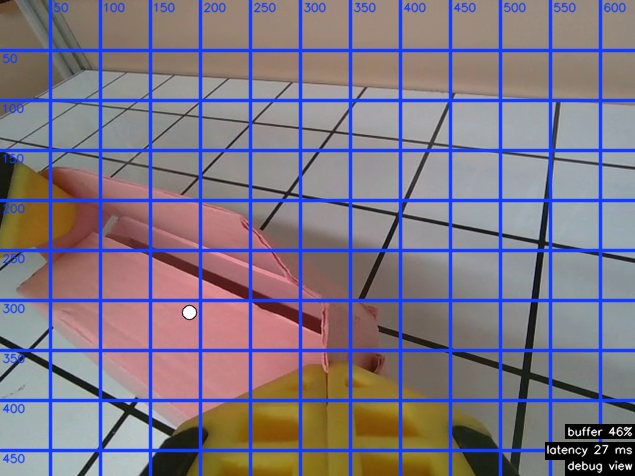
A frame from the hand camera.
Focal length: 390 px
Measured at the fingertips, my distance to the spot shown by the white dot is 7 cm.
